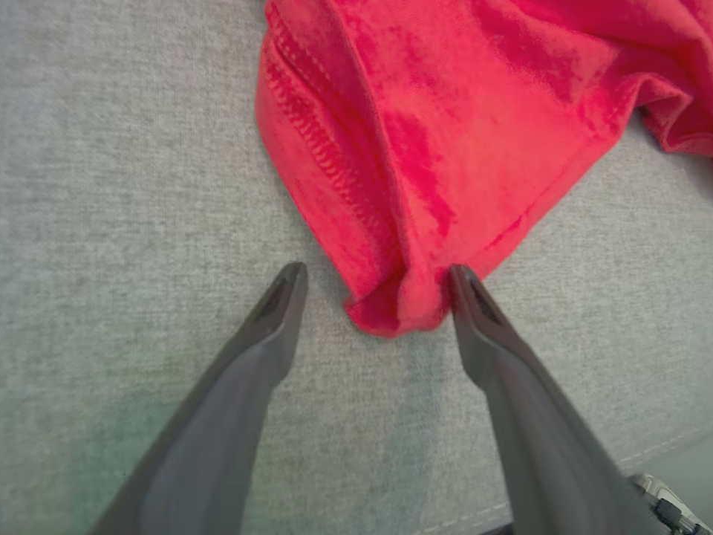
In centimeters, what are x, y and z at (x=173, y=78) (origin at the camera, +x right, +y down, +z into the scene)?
(-4.7, -4.9, 9.3)

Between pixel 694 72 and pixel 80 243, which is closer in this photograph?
pixel 80 243

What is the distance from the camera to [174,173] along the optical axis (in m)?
0.090

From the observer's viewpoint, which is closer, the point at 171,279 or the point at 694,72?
the point at 171,279

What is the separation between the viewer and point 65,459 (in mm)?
78

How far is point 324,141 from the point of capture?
0.098m

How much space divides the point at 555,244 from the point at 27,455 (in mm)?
156

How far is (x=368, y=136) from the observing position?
0.098 meters

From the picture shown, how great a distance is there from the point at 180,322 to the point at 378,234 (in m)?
0.054

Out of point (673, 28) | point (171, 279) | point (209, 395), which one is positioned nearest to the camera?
point (209, 395)

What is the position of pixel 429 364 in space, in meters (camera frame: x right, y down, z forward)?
(0.022, 0.029, 0.108)

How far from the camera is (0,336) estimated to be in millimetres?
76

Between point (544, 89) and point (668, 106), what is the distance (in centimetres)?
5.7

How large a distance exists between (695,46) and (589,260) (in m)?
0.085

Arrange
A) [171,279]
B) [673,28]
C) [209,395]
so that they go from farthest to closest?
[673,28]
[171,279]
[209,395]

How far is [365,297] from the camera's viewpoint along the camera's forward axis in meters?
0.101

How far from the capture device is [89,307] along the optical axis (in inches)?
3.21

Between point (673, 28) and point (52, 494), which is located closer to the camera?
point (52, 494)

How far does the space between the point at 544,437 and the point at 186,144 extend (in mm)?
100

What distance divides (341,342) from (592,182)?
0.371 ft

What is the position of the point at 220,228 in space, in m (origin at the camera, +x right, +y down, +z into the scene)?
(-0.034, -0.010, 0.092)

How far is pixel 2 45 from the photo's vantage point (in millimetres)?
81

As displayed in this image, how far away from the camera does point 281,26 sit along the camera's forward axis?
0.317ft
